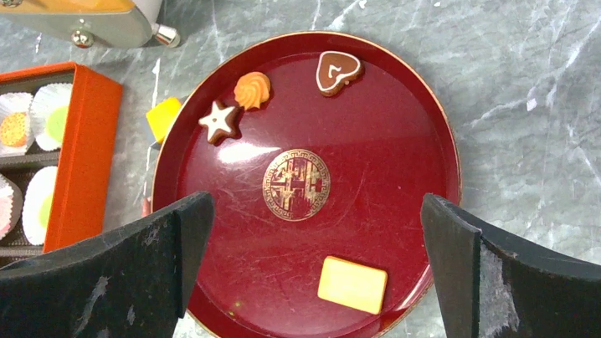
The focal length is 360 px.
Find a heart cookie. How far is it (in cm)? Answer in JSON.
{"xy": [340, 69], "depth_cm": 35.7}
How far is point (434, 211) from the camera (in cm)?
13.1
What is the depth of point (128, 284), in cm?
8.8
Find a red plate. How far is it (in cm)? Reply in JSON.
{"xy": [374, 130], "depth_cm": 34.2}
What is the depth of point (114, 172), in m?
0.430
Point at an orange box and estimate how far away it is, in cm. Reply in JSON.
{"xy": [83, 156], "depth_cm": 39.8}
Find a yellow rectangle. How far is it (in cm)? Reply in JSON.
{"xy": [351, 283], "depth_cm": 30.8}
